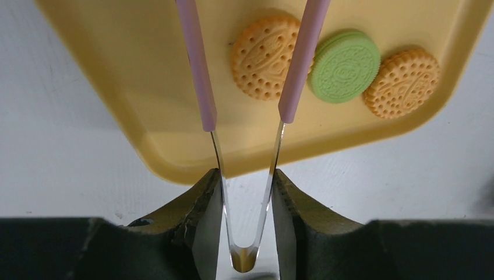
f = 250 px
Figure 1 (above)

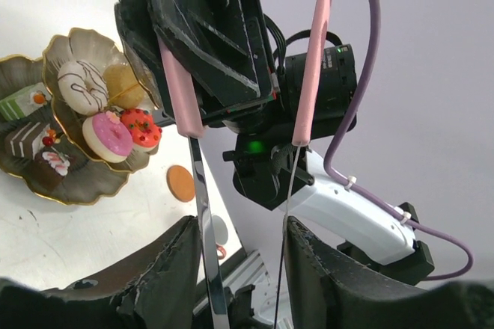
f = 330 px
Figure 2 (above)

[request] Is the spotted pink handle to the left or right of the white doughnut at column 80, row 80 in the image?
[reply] right
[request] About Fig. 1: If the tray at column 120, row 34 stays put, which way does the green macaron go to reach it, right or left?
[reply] left
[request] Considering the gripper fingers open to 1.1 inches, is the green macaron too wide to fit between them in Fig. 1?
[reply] yes
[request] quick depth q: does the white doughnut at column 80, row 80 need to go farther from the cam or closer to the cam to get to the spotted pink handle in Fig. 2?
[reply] closer
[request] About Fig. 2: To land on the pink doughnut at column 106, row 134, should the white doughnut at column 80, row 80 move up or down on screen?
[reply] down
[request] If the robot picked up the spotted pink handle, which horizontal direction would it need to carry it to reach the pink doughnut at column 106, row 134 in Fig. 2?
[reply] left
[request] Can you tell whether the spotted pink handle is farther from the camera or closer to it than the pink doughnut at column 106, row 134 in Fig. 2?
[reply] closer
